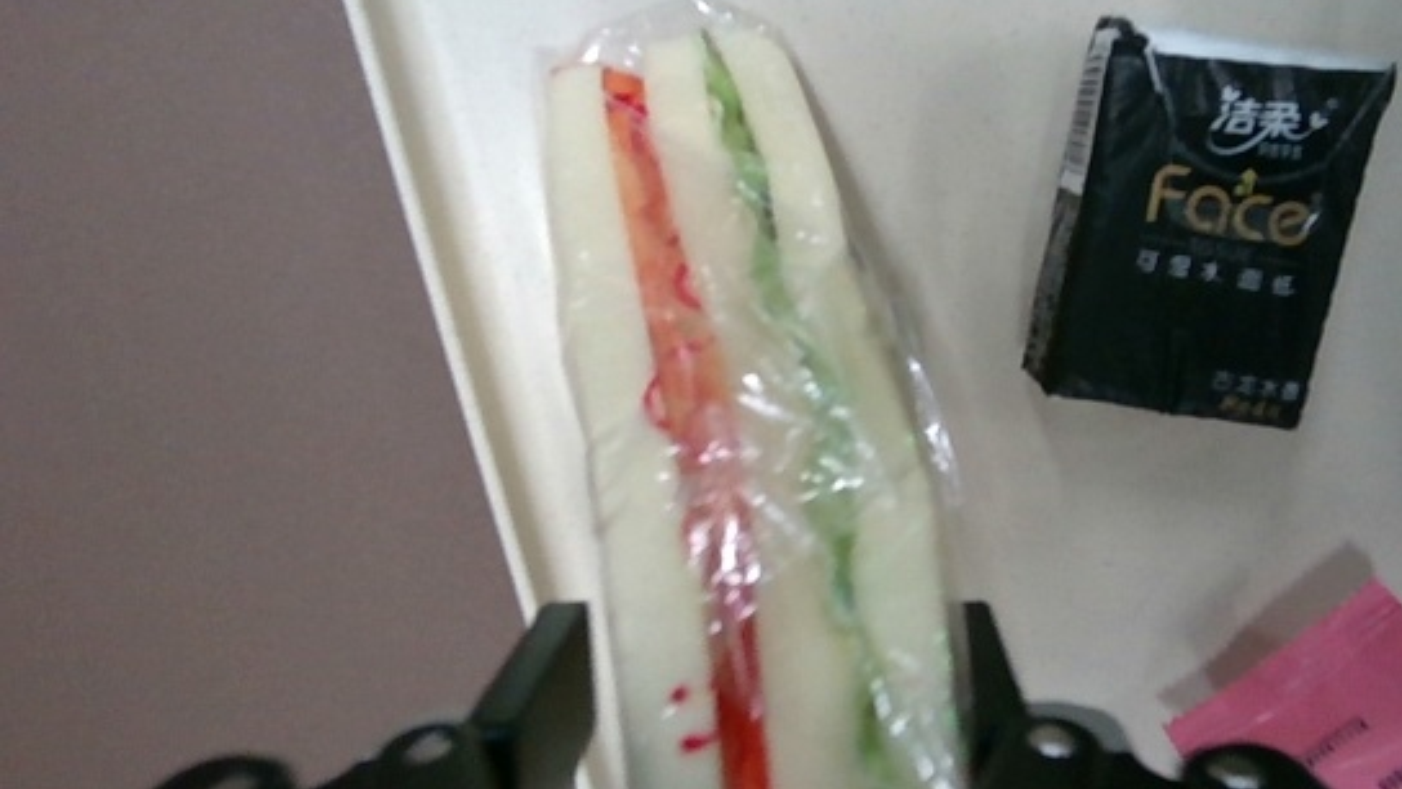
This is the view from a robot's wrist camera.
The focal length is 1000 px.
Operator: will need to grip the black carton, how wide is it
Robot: 2.1 inches
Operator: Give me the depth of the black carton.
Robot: 7.0 inches
